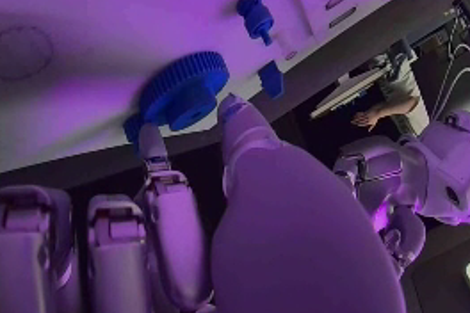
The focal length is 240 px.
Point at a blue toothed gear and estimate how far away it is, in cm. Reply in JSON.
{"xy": [182, 93], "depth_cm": 13.7}
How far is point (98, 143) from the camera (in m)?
0.170
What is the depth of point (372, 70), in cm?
122.2
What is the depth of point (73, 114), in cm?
11.6
